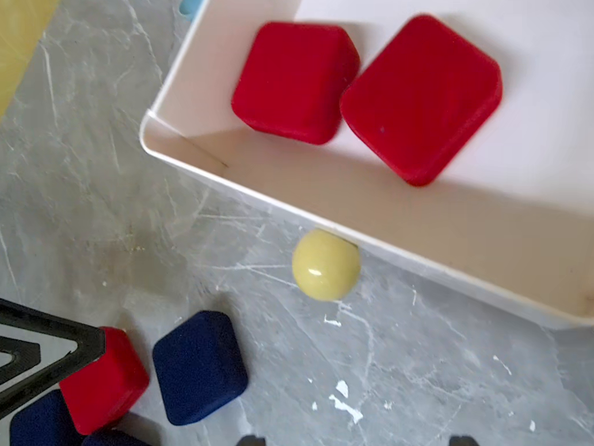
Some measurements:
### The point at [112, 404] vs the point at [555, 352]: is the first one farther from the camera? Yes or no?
Yes.

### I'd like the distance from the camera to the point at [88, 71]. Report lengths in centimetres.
48.3

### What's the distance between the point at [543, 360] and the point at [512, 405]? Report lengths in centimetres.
2.8

